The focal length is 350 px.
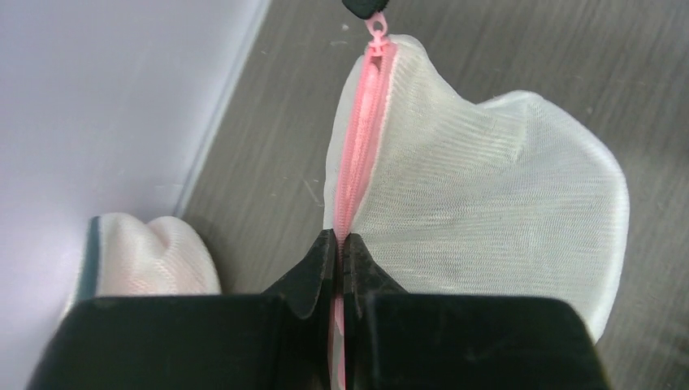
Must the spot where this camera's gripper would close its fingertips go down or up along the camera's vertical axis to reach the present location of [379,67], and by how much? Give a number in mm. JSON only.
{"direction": "up", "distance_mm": 72}

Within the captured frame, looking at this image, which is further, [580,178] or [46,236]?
[46,236]

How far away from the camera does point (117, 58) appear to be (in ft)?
1.04

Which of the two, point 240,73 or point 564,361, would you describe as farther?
point 240,73

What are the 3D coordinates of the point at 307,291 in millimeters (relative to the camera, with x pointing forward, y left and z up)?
(83, 9, -22)

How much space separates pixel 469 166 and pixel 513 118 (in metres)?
0.04

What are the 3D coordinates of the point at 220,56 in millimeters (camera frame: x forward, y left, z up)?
(403, 143, 162)

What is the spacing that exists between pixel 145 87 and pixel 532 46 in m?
0.35

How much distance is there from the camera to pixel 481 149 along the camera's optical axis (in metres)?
0.21

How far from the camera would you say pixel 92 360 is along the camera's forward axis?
0.03 meters

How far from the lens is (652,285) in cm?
21.8

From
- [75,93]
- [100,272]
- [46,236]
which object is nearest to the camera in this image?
[100,272]

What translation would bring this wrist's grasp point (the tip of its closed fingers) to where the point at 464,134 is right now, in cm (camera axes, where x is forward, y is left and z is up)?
(5.2, -7.1, 5.4)

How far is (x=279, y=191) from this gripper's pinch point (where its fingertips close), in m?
0.21

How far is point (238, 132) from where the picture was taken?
0.38 metres

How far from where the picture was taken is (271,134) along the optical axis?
0.36 metres

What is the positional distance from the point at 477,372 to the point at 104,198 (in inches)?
16.45

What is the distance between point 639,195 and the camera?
0.23 meters

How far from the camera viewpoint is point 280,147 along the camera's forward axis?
35.6 cm

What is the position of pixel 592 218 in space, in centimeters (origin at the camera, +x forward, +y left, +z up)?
(20.7, -14.8, -1.2)

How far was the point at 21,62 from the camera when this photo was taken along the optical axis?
266mm

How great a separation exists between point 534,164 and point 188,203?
0.35 metres

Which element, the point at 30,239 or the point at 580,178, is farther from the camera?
the point at 30,239

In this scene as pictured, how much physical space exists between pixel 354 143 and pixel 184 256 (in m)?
0.23

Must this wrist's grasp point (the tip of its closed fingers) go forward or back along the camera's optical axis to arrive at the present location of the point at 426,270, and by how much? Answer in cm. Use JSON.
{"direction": "forward", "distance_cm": 5.7}

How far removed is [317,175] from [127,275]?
184 mm

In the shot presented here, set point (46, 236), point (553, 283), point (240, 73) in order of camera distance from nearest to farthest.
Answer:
point (553, 283) < point (46, 236) < point (240, 73)
